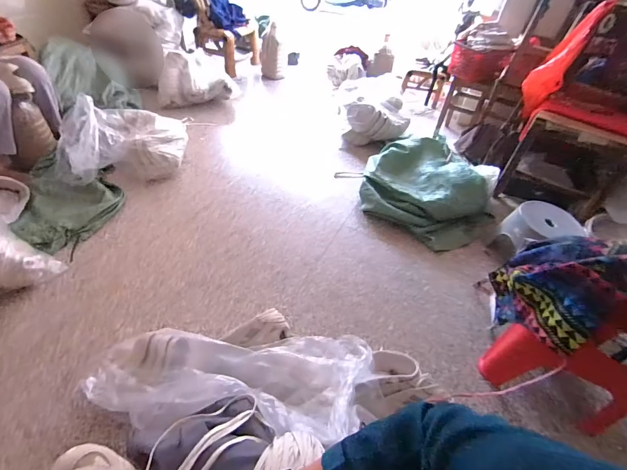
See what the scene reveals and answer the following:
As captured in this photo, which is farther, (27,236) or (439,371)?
(27,236)

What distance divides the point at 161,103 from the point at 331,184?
1.226 meters

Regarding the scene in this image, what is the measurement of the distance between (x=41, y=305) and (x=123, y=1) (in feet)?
6.085

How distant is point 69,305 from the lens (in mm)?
1075

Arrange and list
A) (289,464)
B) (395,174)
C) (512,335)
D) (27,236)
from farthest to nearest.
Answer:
(395,174)
(27,236)
(512,335)
(289,464)

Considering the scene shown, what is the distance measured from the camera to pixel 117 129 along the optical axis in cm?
148.9

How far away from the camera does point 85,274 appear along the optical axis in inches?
46.26

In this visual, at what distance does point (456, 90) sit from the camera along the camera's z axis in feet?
6.958

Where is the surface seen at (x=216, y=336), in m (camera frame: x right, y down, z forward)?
(-0.313, 0.327, 1.053)

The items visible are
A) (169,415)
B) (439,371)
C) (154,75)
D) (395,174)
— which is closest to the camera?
(169,415)

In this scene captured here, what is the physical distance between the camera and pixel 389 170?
1.546m

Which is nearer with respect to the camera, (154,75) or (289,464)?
(289,464)

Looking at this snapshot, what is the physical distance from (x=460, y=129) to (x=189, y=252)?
6.056 feet

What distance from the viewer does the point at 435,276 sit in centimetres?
129.1

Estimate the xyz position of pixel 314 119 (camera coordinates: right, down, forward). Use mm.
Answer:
(6, -792, 2243)

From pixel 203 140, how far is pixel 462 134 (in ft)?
5.118

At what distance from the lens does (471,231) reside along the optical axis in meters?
1.376

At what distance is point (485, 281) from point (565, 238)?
312mm

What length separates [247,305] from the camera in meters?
1.134

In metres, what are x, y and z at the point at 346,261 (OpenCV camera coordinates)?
(0.136, 0.107, 1.327)

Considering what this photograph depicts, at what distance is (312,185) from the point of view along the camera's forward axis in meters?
1.664

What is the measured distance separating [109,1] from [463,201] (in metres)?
2.294

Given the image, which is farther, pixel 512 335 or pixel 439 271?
pixel 439 271
